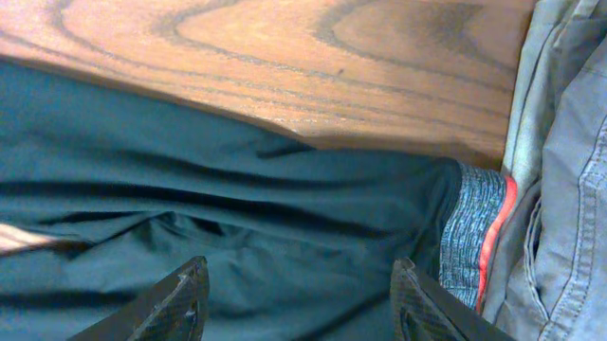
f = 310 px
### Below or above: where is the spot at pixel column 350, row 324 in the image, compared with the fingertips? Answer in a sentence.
In the image, the spot at pixel column 350, row 324 is below the fingertips.

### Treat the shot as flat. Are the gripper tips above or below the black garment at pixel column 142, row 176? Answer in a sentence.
In the shot, the gripper tips are below the black garment at pixel column 142, row 176.

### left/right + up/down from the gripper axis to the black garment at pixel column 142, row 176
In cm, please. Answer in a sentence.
To line the gripper up with the black garment at pixel column 142, row 176 in its own frame, it should move 13.7 centimetres left and 4.4 centimetres down.

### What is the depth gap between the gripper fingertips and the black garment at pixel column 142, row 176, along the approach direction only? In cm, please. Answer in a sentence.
Ignoring sideways offset, the black garment at pixel column 142, row 176 is ahead of the fingertips along the approach axis by 16.4 centimetres.

